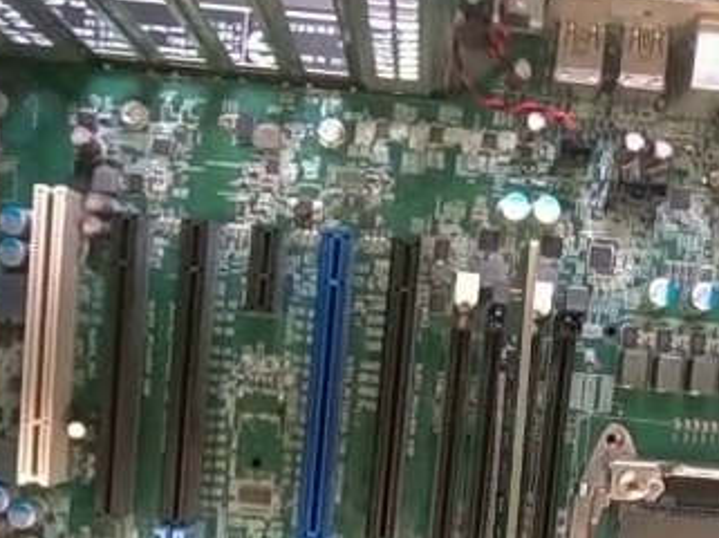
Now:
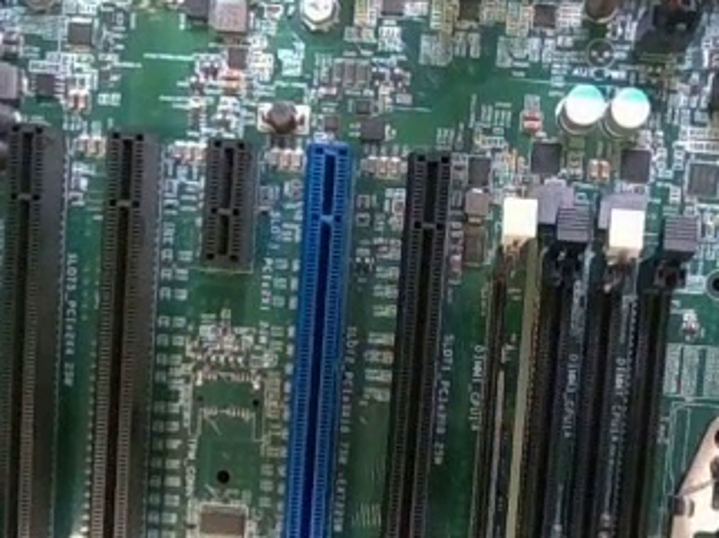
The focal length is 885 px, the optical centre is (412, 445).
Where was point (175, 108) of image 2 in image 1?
[228, 200]
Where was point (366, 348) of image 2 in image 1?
[360, 372]
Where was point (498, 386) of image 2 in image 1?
[453, 400]
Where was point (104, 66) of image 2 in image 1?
[177, 169]
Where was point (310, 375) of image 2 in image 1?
[320, 391]
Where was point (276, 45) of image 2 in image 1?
[300, 158]
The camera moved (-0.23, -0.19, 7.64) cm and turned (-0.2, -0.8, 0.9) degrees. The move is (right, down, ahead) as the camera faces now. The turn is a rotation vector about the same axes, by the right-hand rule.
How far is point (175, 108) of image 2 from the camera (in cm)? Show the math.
In image 1: (228, 200)
Lens distortion: small
Without the rotation = (228, 200) rotated by (0.2, 0.8, -0.9) degrees = (237, 200)
Shift in y = 200 - 108 = 92 px
Pixels from centre = 200 - 445 = -245 px
Depth = (focal length * move down - pixels from centre * move ahead) / shift = (885 * (-0.19) - (-245) * 7.64) / 92 = (-168.15 - (-1871.8)) / 92 = 1703.65 / 92 = 18.5 cm
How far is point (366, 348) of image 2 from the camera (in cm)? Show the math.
In image 1: (360, 372)
Lens distortion: small
Without the rotation = (360, 372) rotated by (0.2, 0.8, -0.9) degrees = (371, 370)
Shift in y = 370 - 348 = 22 px
Pixels from centre = 370 - 445 = -75 px
Depth = (focal length * move down - pixels from centre * move ahead) / shift = (885 * (-0.19) - (-75) * 7.64) / 22 = (-168.15 - (-573)) / 22 = 404.85 / 22 = 18.4 cm
